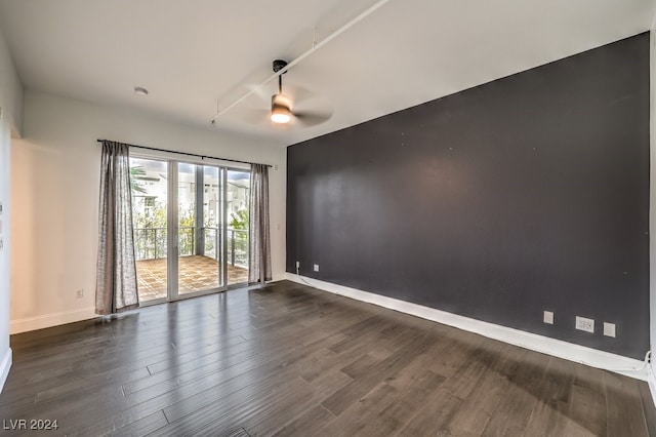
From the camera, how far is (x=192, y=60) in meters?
2.60

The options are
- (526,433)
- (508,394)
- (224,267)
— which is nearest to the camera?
(526,433)

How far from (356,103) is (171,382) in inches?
140

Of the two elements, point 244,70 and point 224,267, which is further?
point 224,267

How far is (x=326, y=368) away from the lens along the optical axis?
2.43m

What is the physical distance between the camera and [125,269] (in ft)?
12.2

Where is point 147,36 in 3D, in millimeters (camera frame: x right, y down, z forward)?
(-1492, -1501, 2268)

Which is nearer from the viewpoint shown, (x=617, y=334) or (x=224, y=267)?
(x=617, y=334)

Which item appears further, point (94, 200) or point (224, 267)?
point (224, 267)

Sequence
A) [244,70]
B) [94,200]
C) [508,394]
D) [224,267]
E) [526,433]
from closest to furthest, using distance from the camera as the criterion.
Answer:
[526,433]
[508,394]
[244,70]
[94,200]
[224,267]

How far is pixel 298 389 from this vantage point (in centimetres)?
213

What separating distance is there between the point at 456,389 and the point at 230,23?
3.33 meters

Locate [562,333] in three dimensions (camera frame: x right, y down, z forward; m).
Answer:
(2.23, 1.10, 2.62)

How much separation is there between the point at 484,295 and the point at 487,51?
249cm

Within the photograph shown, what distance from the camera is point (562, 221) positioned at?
2.62 meters

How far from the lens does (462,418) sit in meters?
1.85

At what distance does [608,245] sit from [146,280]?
564cm

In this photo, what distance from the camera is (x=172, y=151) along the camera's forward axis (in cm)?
424

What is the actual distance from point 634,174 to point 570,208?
486 mm

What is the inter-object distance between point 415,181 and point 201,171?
347 cm

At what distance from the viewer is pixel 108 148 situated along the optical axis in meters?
3.61

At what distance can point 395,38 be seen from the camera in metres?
2.31

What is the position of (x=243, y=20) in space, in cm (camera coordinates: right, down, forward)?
(-64, -150, 208)
